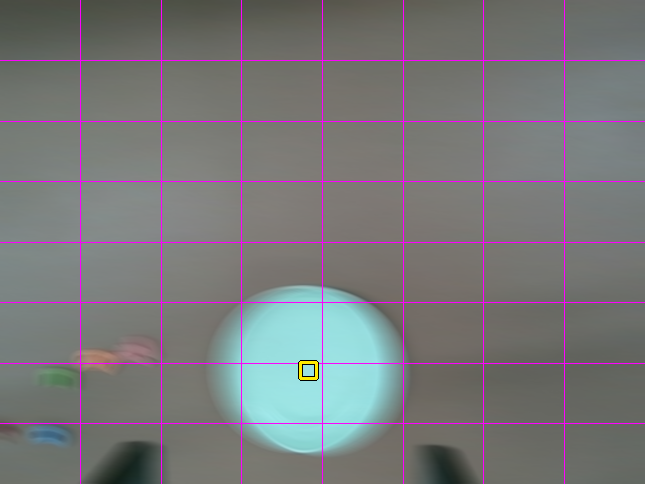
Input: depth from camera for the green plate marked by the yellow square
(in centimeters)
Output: I'd say 54.9 centimeters.
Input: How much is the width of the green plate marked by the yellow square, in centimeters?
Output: Approximately 20.0 centimeters.
